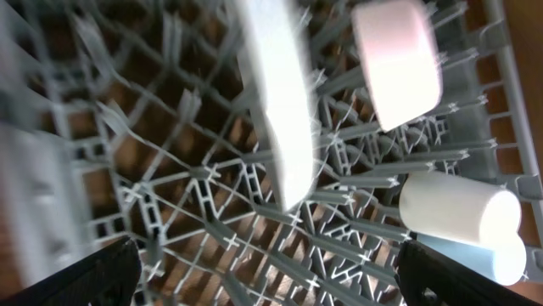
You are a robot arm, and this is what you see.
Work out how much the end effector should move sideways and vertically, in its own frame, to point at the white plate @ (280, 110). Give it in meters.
right: 0.01 meters, then up: 0.03 meters
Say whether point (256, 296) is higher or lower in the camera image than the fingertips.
lower
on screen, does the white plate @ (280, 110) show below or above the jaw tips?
above
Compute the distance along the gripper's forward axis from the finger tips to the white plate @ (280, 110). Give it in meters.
0.06 meters
